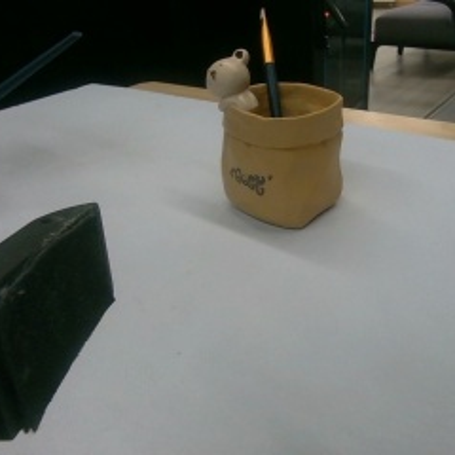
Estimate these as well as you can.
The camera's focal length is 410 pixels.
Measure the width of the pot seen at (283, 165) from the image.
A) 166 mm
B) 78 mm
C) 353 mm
B) 78 mm
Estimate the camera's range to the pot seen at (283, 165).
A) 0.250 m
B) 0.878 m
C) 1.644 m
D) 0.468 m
A) 0.250 m
